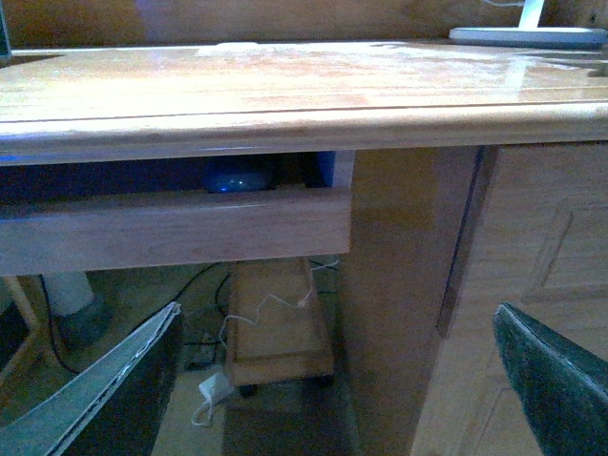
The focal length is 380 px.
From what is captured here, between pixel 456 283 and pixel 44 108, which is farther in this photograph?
pixel 456 283

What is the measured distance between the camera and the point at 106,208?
0.844 ft

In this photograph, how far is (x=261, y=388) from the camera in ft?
3.422

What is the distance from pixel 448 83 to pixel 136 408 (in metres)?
0.326

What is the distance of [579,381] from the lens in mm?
73

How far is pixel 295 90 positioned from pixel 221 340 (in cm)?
104.5

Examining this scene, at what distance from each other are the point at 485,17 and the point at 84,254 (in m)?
0.867

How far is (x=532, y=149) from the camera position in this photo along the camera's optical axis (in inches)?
10.67

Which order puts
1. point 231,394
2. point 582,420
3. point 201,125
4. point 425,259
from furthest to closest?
1. point 231,394
2. point 425,259
3. point 201,125
4. point 582,420

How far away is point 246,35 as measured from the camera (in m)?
0.727

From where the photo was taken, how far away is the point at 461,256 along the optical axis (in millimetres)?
333

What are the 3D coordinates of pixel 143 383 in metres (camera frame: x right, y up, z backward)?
(-0.033, -0.033, -0.079)

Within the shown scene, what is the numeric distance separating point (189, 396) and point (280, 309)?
13.85 inches

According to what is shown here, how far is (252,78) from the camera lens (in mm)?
333

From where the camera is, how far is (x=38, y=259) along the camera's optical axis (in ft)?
0.863

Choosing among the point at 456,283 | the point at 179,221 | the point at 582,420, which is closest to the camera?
the point at 582,420

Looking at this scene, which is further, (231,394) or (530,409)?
(231,394)

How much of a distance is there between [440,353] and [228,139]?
0.307 metres

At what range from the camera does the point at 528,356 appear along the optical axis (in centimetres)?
8.7

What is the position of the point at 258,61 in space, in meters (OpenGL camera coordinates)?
(-0.053, 0.193, -0.440)

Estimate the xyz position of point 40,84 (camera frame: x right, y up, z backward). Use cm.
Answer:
(-22.4, 12.2, -32.2)

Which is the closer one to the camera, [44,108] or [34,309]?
[44,108]

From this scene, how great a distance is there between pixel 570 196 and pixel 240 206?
258 mm
